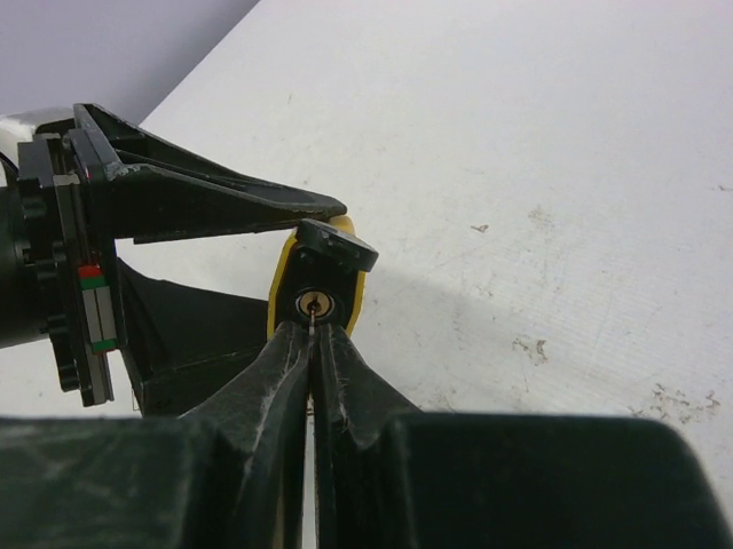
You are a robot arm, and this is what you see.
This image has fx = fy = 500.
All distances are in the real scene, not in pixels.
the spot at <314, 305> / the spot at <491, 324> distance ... 17.4 cm
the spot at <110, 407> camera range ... 35.3 cm
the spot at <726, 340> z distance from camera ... 26.6 cm
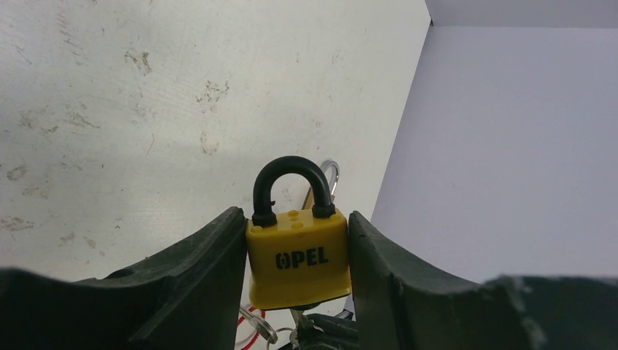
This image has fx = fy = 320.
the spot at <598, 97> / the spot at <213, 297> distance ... 78.7 cm
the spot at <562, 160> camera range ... 60.6 cm
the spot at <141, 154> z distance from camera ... 24.6 cm
